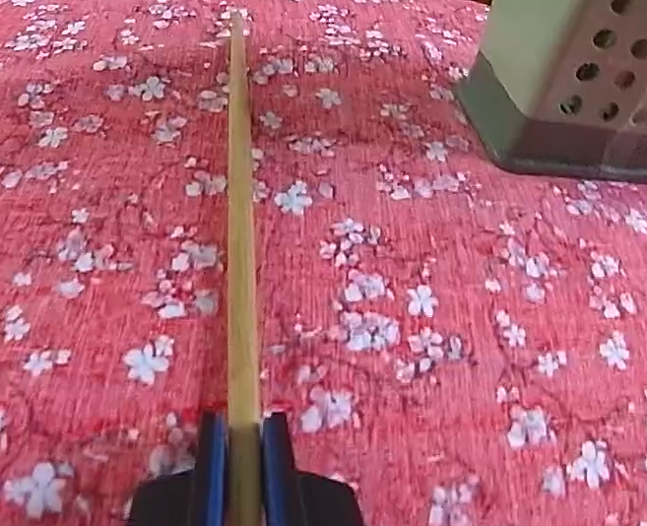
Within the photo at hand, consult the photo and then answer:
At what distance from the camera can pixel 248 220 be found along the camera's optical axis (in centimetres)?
16.4

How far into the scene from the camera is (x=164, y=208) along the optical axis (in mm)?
167

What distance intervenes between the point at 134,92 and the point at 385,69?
10.1cm

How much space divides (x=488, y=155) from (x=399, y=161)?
0.038 metres

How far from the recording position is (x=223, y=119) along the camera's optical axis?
19.8 centimetres

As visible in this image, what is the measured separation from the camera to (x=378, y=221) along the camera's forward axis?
7.05 inches

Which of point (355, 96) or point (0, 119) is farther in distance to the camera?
point (355, 96)

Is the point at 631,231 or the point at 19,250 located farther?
the point at 631,231

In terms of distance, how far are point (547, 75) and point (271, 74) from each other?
101mm

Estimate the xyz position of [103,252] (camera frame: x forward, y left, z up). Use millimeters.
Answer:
(152, 58, 3)

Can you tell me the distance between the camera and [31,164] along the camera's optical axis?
17.0 cm

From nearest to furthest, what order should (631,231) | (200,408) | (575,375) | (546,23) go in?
1. (200,408)
2. (575,375)
3. (546,23)
4. (631,231)

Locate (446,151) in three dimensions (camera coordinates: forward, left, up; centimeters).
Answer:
(21.0, -4.4, 3.9)

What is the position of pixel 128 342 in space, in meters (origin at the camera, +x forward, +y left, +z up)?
(0.136, 0.046, -0.019)

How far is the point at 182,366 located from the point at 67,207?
0.062 meters

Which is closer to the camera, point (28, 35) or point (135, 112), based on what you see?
point (135, 112)

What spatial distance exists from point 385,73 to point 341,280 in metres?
0.113

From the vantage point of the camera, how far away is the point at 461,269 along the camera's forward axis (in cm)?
17.2

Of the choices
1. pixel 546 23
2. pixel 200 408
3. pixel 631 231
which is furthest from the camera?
pixel 631 231

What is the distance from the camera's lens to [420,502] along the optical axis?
124mm

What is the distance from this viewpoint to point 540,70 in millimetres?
187

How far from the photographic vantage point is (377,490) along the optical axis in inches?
4.90

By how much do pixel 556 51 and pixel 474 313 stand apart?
3.57 inches
